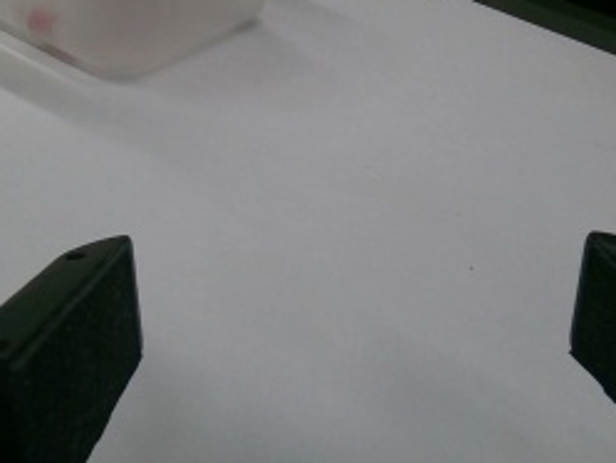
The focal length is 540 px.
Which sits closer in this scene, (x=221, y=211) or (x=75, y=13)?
(x=221, y=211)

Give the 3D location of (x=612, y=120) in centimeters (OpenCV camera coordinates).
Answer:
(18.6, -6.8, 32.5)

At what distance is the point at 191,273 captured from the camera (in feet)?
0.568

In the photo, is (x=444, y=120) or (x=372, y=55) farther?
(x=372, y=55)

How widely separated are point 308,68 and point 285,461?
21.6 centimetres

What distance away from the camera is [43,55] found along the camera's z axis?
0.250 meters

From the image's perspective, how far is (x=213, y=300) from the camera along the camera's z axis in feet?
0.549

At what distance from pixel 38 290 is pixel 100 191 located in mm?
124

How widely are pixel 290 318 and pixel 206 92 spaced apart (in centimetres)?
13.3

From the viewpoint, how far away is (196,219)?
19.1 centimetres

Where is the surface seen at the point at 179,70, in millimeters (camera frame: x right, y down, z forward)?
(-63, -79, 264)

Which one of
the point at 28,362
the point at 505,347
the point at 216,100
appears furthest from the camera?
the point at 216,100

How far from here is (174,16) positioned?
0.805ft

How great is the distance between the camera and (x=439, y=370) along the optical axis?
165mm

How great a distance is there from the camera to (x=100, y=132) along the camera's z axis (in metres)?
0.216

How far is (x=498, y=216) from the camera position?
229 millimetres

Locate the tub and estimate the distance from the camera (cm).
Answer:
(134, 1), 21.9 cm

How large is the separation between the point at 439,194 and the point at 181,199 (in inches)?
4.27
